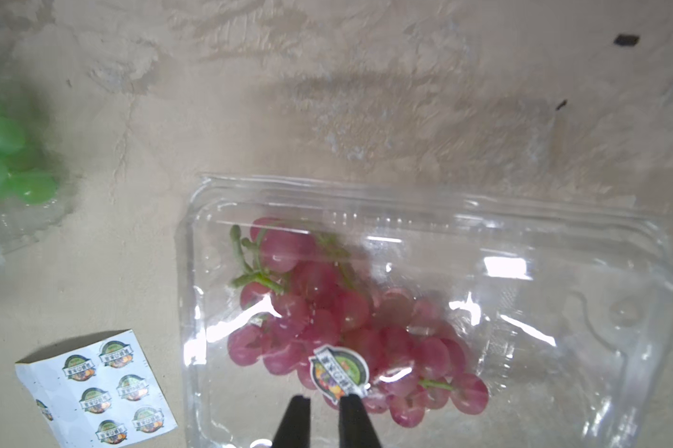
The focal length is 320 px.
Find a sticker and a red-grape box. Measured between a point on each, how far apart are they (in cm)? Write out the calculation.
Sticker: pixel (339, 373), depth ≈ 15.6 cm
Red-grape box: pixel (515, 323), depth ≈ 17.3 cm
Difference in the image plane ≈ 9.8 cm
Depth difference = 17.3 − 15.6 = 1.7 cm
Distance = √(difference in the image plane² + depth difference²) = √(9.8² + 1.7²) = 9.9 cm
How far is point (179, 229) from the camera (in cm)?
19.6
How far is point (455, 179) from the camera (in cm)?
16.2
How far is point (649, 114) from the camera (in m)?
0.142
